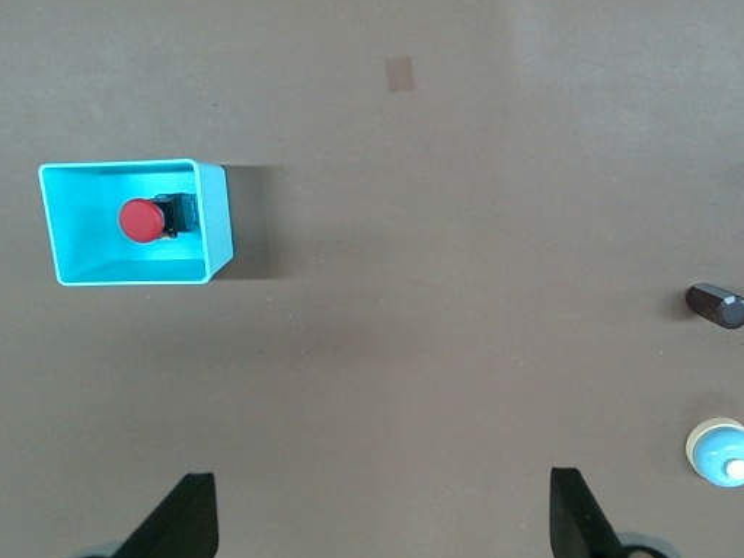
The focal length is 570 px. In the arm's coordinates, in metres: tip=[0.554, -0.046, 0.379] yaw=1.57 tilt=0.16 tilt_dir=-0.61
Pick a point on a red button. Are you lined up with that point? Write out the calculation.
Red button: pixel (141, 216)
Where the gripper would land: (448, 247)
Gap right in the image ≈ -0.256 m
Gap up in the image ≈ 0.041 m
Image right, in the arm's axes = (cos(yaw), sin(yaw)) = (cos(1.57), sin(1.57)) = (0.001, 1.000)
Image up, in the arm's axes = (-sin(yaw), cos(yaw)) = (-1.000, 0.001)
Move = gap right × image right + gap up × image up = -0.256 × (0.001, 1.000) + 0.041 × (-1.000, 0.001) = (-0.041, -0.256) m
New position = tip + move = (0.554, -0.046) + (-0.041, -0.256) = (0.513, -0.302) m
Distance to move = √((-0.041)² + (-0.256)²) = 0.259 m
Lined up (within 0.02 m)? 0.259 ≥ 0.02, so no
